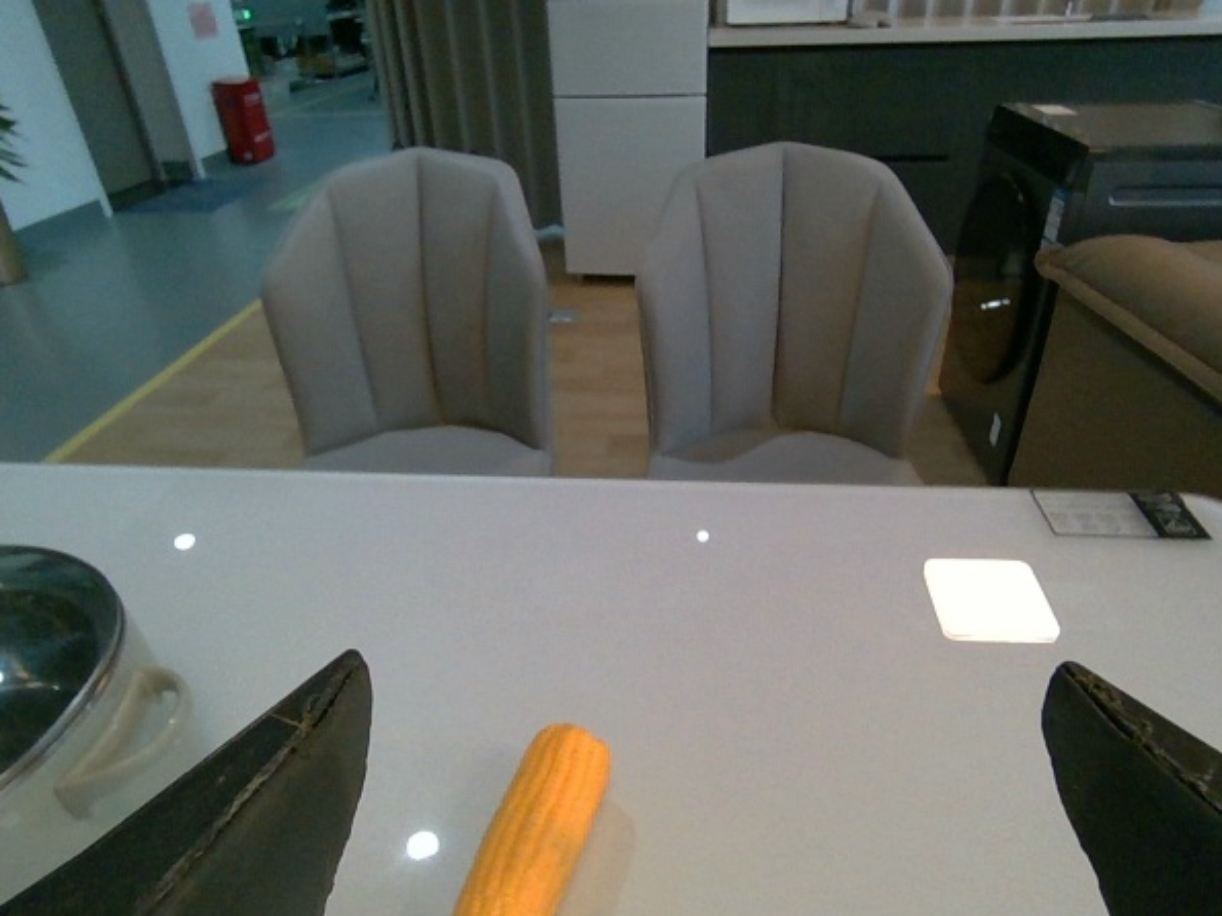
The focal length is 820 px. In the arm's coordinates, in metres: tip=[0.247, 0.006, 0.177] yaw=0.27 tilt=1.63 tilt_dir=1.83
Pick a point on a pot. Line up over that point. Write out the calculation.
Pot: at (89, 728)
Spot straight below the gripper: below the picture
Offset right in the picture ≈ -0.269 m
Offset up in the picture ≈ 0.210 m
Picture right, in the arm's axes = (cos(yaw), sin(yaw)) = (cos(0.27), sin(0.27)) = (0.964, 0.267)
Picture up, in the arm's axes = (-sin(yaw), cos(yaw)) = (-0.267, 0.964)
Move = offset right × picture right + offset up × picture up = -0.269 × (0.964, 0.267) + 0.210 × (-0.267, 0.964) = (-0.315, 0.131) m
New position = tip + move = (0.247, 0.006) + (-0.315, 0.131) = (-0.068, 0.137) m
Distance to move = √((-0.315)² + 0.131²) = 0.341 m
Lined up already (within 0.02 m)? 0.341 ≥ 0.02, so no
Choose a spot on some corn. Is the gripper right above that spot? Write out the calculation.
Corn: at (537, 836)
Spot straight below the gripper: below the picture
Offset right in the picture ≈ -0.068 m
Offset up in the picture ≈ 0.218 m
Picture right, in the arm's axes = (cos(yaw), sin(yaw)) = (cos(0.27), sin(0.27)) = (0.964, 0.267)
Picture up, in the arm's axes = (-sin(yaw), cos(yaw)) = (-0.267, 0.964)
Move = offset right × picture right + offset up × picture up = -0.068 × (0.964, 0.267) + 0.218 × (-0.267, 0.964) = (-0.124, 0.192) m
New position = tip + move = (0.247, 0.006) + (-0.124, 0.192) = (0.123, 0.198) m
Distance to move = √((-0.124)² + 0.192²) = 0.229 m
Lined up (within 0.02 m)? 0.229 ≥ 0.02, so no
